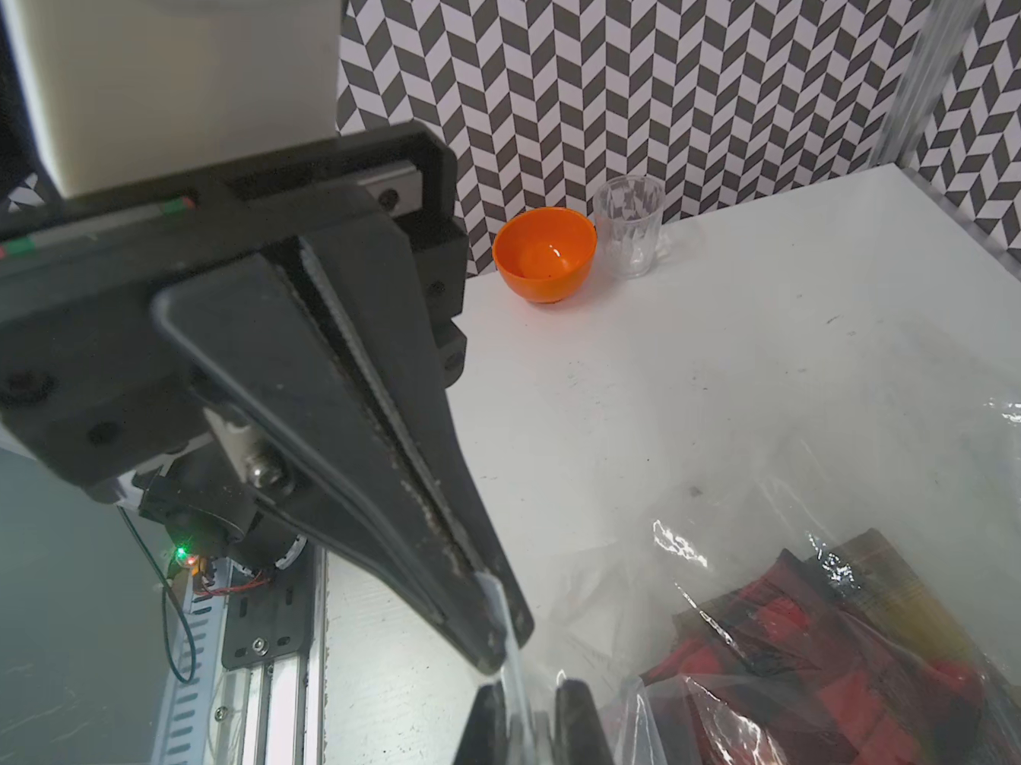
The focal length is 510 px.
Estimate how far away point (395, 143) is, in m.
0.12
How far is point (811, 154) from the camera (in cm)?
63.5
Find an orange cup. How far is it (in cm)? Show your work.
Location: (546, 239)
Edge pixels: (493, 255), (594, 255)
Apparent size = 594 - 493 = 101 px
Real size: about 11.5 cm
Depth = focal length * real size / apparent size = 510 * 11.5 / 101 = 58.1 cm
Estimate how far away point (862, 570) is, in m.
0.38
